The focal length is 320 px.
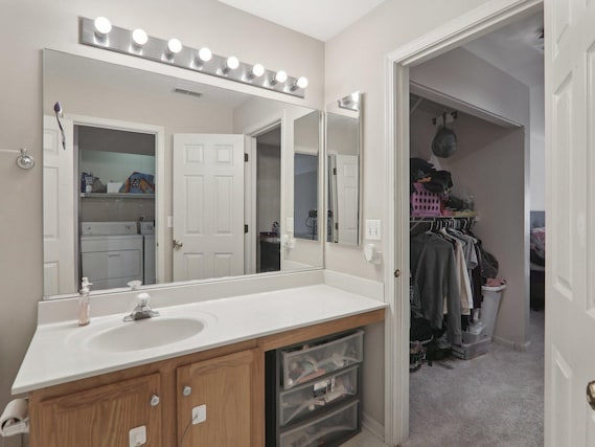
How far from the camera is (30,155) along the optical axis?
4.43ft

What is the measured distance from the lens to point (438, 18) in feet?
5.10

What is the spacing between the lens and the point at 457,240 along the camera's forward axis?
2.84 meters

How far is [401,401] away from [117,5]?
8.34 feet

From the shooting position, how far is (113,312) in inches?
60.3

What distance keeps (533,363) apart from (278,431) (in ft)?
8.27

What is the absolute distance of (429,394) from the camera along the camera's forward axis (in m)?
2.31

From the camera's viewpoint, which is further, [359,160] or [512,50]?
[512,50]

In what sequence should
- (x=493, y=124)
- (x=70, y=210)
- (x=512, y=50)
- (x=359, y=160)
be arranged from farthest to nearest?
(x=493, y=124)
(x=512, y=50)
(x=359, y=160)
(x=70, y=210)

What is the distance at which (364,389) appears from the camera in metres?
1.98

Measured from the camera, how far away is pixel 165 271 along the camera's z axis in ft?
5.60

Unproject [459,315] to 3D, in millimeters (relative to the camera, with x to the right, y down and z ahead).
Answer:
(1367, 777, 2691)

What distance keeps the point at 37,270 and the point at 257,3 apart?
5.91 feet

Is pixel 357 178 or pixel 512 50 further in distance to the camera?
pixel 512 50

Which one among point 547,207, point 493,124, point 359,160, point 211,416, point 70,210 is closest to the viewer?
point 547,207

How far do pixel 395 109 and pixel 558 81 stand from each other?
2.83 ft

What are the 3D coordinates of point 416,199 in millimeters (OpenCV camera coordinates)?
(1044, -211, 2789)

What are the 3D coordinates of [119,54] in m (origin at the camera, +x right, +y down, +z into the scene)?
(-0.88, -0.83, 1.56)

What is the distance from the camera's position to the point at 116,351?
1364 millimetres

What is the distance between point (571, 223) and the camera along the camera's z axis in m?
0.84

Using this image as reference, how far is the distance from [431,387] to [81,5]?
3.15 m

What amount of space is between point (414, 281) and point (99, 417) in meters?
2.45

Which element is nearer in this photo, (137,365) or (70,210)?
(137,365)
